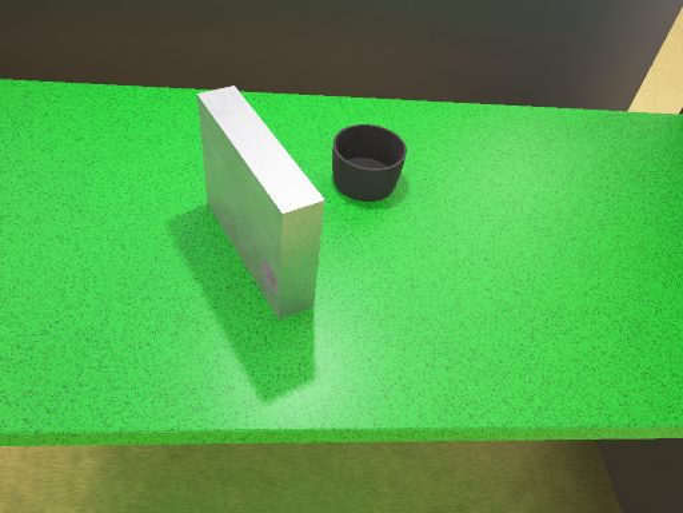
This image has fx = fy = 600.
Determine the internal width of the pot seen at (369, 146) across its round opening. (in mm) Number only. 96
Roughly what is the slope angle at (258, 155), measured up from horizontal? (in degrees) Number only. 0
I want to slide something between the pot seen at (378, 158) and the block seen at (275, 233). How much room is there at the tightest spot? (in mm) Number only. 124
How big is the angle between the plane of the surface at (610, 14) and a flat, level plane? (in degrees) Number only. 90
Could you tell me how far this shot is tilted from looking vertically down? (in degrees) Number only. 43
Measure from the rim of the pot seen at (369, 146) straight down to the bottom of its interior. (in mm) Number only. 54
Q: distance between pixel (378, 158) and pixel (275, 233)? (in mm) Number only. 336
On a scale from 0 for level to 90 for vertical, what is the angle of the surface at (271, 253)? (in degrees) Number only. 89
